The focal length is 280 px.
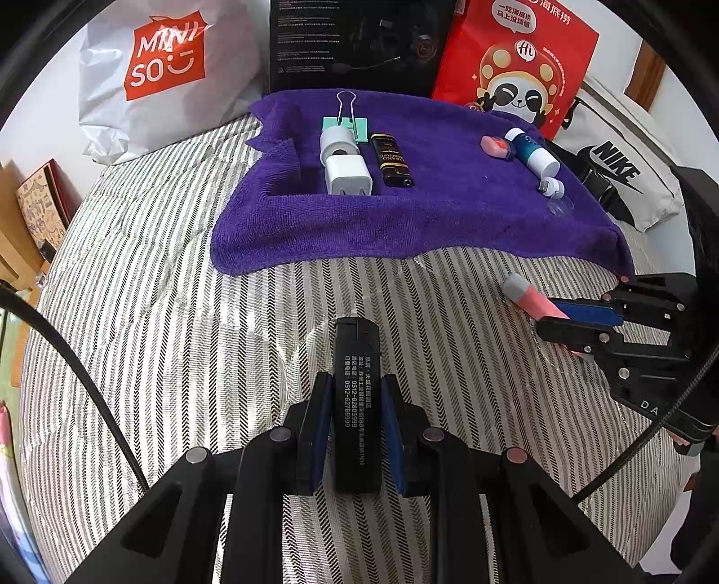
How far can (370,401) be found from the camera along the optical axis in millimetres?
113

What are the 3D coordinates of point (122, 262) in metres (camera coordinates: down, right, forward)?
(-0.036, -0.171, 0.146)

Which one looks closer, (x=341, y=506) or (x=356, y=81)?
(x=341, y=506)

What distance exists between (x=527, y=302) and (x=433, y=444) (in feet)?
0.413

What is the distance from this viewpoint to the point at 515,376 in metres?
0.137

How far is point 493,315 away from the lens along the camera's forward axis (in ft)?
0.508

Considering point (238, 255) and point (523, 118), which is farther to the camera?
point (523, 118)

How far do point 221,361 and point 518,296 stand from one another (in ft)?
0.581

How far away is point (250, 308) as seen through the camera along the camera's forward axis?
0.462ft

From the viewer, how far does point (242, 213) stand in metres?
0.129

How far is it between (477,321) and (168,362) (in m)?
0.175

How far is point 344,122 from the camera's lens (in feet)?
0.688

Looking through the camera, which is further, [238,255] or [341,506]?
[238,255]

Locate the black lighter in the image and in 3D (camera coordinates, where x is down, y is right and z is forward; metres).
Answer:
(356, 387), at (0.032, 0.001, 0.115)

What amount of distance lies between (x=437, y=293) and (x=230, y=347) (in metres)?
0.119

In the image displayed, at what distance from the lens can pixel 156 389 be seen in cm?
11.3

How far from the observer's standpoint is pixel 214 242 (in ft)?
0.460

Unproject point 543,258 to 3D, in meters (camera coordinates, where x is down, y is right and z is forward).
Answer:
(-0.044, 0.155, 0.186)
